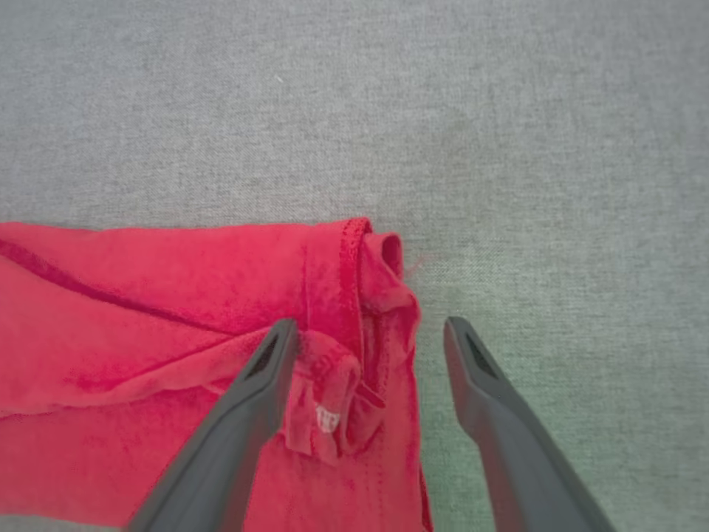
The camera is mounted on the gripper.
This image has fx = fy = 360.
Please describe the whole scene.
A soft red piece of fabric, partly folded and bunched up, lies on a grey surface with a woven look. Two dark gripper fingers reach in from the bottom, one of them over the fabric. The rest of the surface is mostly bare.

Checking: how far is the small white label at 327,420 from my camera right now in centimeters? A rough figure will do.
11 cm

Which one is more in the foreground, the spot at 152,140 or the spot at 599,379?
the spot at 599,379

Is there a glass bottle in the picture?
No, there is no glass bottle in the picture.

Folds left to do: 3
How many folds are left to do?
There are 3 folds left to do.

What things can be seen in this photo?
A piece of red fabric, a grey cloth-like surface and two dark gripper fingers are in view.

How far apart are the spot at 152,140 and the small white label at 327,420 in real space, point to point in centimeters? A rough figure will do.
14 cm

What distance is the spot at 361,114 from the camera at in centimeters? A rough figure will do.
15 cm

